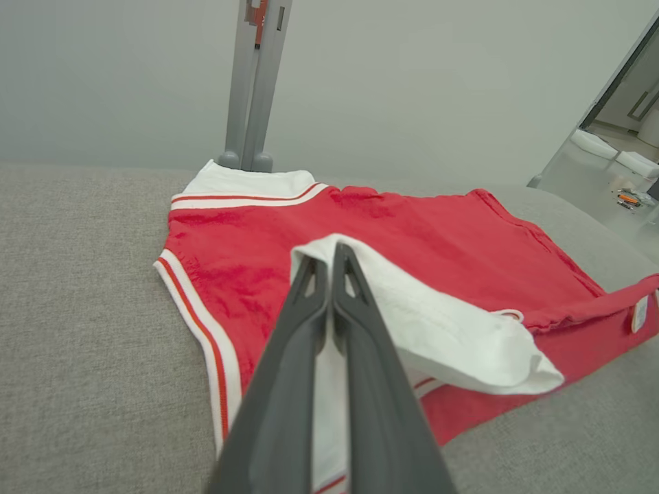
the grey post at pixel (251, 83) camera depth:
575 mm.
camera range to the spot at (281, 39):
545 mm.
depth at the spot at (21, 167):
284 mm.
